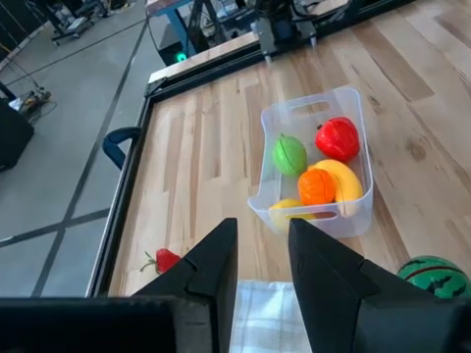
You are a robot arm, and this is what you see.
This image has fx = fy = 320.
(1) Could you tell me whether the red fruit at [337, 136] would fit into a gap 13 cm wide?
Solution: Yes.
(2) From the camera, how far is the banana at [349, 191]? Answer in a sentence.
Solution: The banana at [349, 191] has a depth from the camera of 38.4 cm.
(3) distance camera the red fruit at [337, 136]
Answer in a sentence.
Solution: From where the picture was taken, the red fruit at [337, 136] is about 42.2 cm away.
